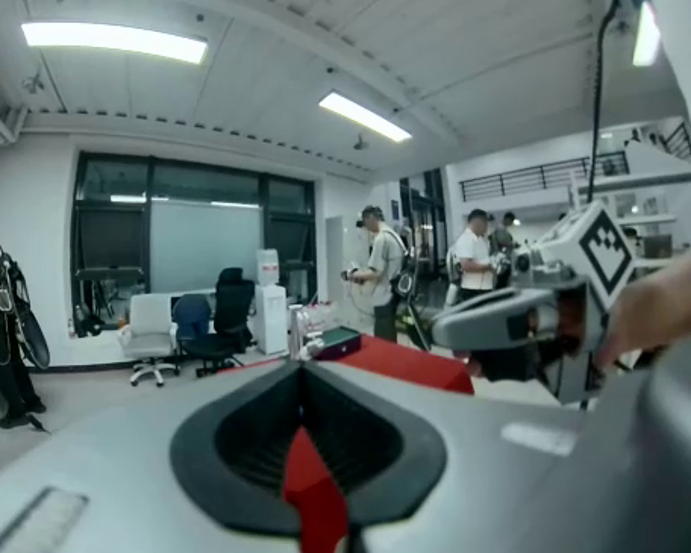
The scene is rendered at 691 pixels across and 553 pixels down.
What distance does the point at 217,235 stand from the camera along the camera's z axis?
9.117 feet

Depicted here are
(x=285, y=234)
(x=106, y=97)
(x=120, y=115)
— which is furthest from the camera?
(x=285, y=234)

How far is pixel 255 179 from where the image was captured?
10.569 feet

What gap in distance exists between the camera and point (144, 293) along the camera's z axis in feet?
6.868

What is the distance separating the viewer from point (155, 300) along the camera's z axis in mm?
1928

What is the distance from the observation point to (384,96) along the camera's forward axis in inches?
81.47

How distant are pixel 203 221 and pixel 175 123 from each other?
4.405 feet

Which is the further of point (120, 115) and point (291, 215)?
point (291, 215)

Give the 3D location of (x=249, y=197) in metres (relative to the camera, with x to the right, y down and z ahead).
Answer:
(-1.463, -1.221, 3.169)

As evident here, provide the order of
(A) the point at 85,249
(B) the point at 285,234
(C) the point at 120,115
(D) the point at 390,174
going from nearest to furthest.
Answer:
(C) the point at 120,115 → (A) the point at 85,249 → (B) the point at 285,234 → (D) the point at 390,174

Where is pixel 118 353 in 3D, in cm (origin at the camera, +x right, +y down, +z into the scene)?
(-237.0, 93.7, 168.7)

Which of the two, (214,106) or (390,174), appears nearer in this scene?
(214,106)

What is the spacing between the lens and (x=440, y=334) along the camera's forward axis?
19.3 centimetres

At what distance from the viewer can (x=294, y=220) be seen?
143.66 inches

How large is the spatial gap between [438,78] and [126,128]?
3.373 metres

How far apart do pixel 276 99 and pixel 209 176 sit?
1.529 metres

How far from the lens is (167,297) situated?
79.40 inches

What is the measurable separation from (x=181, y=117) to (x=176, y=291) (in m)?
2.167

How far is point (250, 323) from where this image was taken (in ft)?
9.641

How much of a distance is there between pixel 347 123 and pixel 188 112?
6.446 ft

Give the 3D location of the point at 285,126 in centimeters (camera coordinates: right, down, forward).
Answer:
(-70.3, -192.6, 248.2)

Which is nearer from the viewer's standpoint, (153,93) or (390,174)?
(153,93)

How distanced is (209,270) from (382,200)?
3.851 meters
